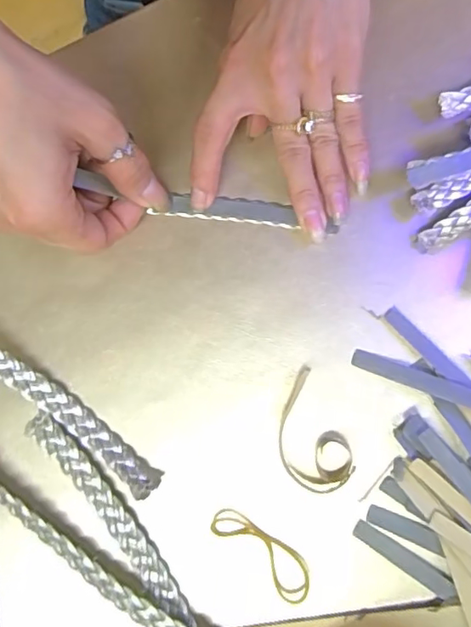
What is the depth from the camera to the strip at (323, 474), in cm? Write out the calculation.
Edge pixels: (296, 376), (349, 479)
Actual span across the line of sight ≈ 5.8 cm
Apparent span = √((349 - 296)² + (479 - 376)²) = 116 px
Focal length ≈ 530 px
Depth = focal length × actual span / apparent span = 530 × 5.8 / 116 = 26.5 cm
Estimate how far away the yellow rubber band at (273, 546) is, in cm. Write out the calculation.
Edge pixels: (216, 512), (307, 597)
Actual span across the line of sight ≈ 6.0 cm
Apparent span = √((307 - 216)² + (597 - 512)²) = 125 px
Depth = focal length × actual span / apparent span = 530 × 6.0 / 125 = 25.4 cm
